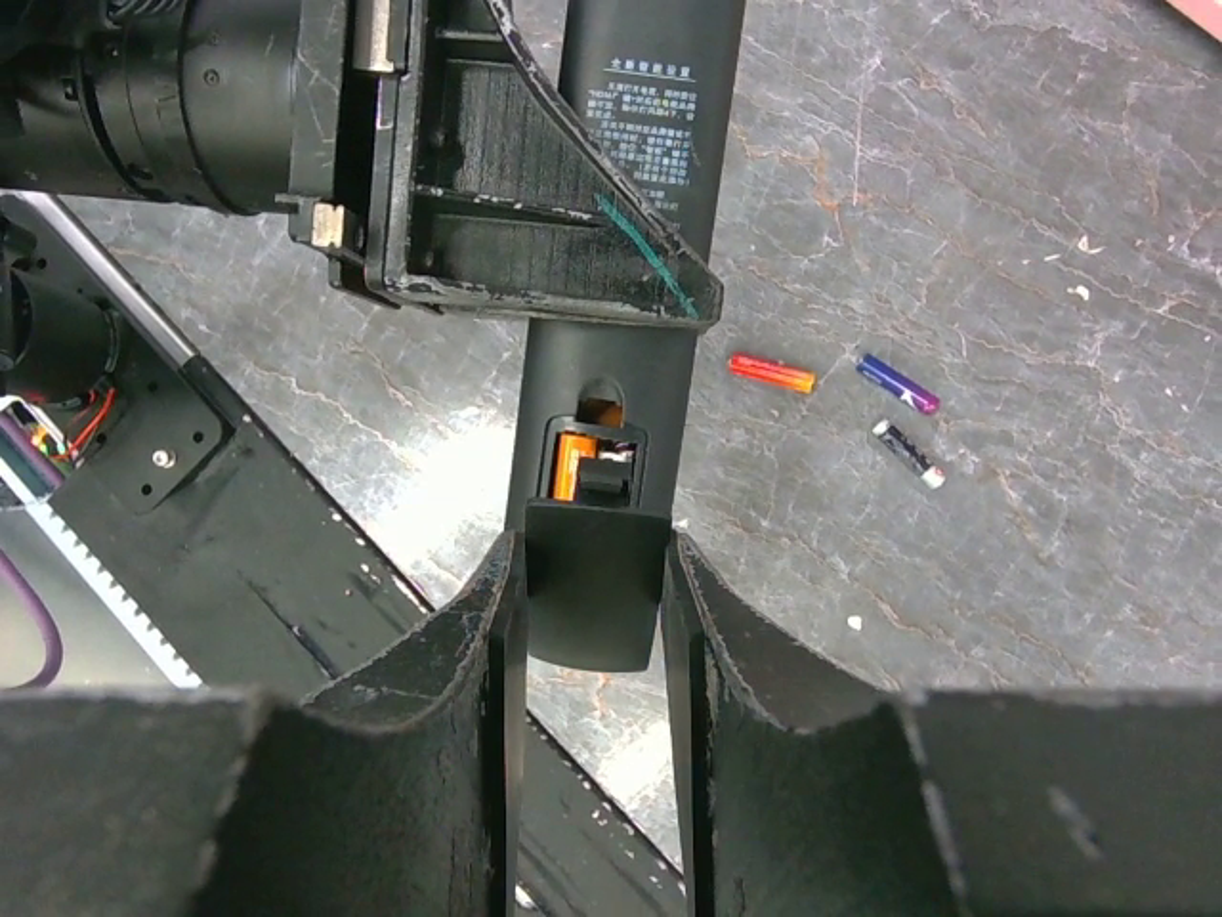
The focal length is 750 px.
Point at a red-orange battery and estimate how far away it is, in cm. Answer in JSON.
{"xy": [787, 377], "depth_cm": 37.5}
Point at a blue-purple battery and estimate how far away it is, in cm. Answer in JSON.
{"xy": [871, 367], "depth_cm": 37.3}
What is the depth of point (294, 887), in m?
0.038
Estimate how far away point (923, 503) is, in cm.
37.4
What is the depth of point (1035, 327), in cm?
37.6
